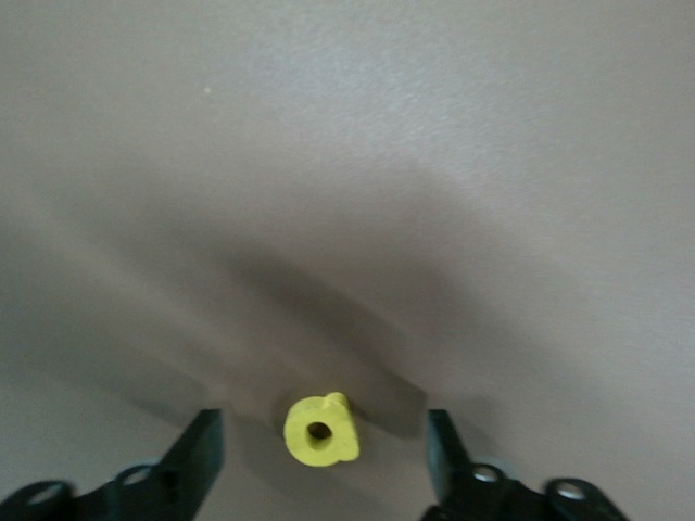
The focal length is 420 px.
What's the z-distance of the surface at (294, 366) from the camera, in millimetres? Approximately 153 mm.
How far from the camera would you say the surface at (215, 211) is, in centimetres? It's 14.2 cm away.
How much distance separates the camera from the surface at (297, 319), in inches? Depth: 5.9 in.
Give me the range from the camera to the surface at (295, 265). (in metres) Estimated at 0.145 m.
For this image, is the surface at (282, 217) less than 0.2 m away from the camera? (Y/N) Y
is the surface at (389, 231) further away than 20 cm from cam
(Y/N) N
